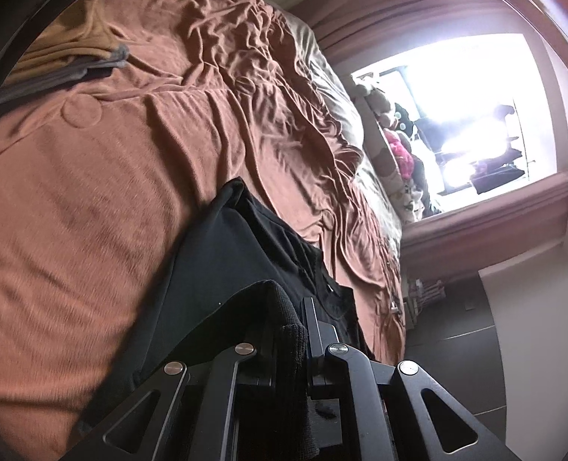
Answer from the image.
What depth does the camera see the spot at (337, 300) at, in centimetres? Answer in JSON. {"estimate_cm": 47.2}
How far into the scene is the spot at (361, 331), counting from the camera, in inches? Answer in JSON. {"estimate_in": 20.4}
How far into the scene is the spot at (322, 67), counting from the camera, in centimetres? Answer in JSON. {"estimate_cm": 88.5}
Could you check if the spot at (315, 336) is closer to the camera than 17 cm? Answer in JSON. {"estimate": true}
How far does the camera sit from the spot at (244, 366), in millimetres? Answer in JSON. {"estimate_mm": 73}
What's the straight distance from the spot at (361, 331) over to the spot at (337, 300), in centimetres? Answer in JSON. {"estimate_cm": 13.7}
